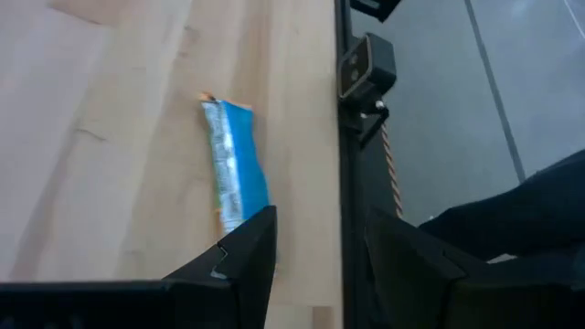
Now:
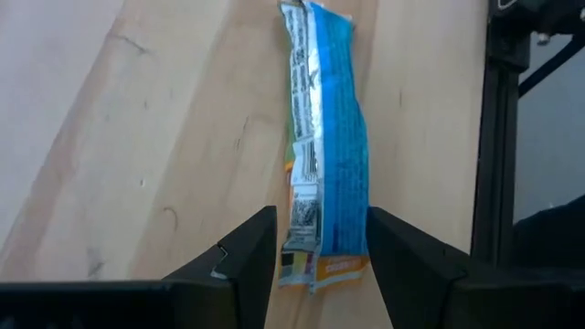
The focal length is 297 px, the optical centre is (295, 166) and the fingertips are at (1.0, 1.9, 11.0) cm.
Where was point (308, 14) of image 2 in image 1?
[222, 109]
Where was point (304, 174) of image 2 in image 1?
[230, 214]
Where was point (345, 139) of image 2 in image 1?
[253, 189]
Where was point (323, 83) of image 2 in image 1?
[236, 155]
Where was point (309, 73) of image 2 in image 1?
[226, 149]
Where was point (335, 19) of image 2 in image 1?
[241, 111]
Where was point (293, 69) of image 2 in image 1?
[215, 146]
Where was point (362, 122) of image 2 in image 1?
[264, 177]
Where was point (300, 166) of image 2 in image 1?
[226, 210]
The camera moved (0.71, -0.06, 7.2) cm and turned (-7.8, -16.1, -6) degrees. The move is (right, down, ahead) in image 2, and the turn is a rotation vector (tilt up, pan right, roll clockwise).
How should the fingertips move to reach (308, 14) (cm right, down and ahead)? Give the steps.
Match in image 1: (222, 109)
Lens distortion: small
With the camera's turn undone = (222, 109) rotated by (7.8, 16.1, 6) degrees = (314, 64)
Parallax in y = 64 - 14 = 50 px
Pixels from centre = 64 - 166 = -102 px
Depth = (focal length × move down - pixels from centre × move ahead) / parallax = (297 × (-0.06) - (-102) × 7.2) / 50 = (-17.82 - (-734.4)) / 50 = 716.58 / 50 = 14.3 cm
Right of the camera = (x - centre x) × depth / focal length = (308 - 295) × 14.3 / 297 = 0.6 cm
Down from the camera = (y - centre y) × depth / focal length = (14 - 166) × 14.3 / 297 = -7.3 cm
Offset = (right, down, depth) - fingertips = (0.6, -7.3, 14.3) - (1.0, 1.9, 11.0) = (-0.4, -9.2, 3.3) cm
Between the fingers? no
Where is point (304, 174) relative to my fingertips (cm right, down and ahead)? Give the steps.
Match in image 1: (230, 214)
Lens distortion: small
With the camera's turn undone = (230, 214) rotated by (7.8, 16.1, 6) degrees = (312, 170)
Parallax in x = 312 - 304 = 8 px, too small to triangulate
Depth ≈ 11.8 cm
Right of the camera = (x - centre x) × depth / focal length = (304 - 295) × 11.8 / 297 = 0.4 cm
Down from the camera = (y - centre y) × depth / focal length = (174 - 166) × 11.8 / 297 = 0.3 cm
Offset = (right, down, depth) - fingertips = (0.4, 0.3, 11.8) - (1.0, 1.9, 11.0) = (-0.6, -1.6, 0.8) cm
Between the fingers? maybe
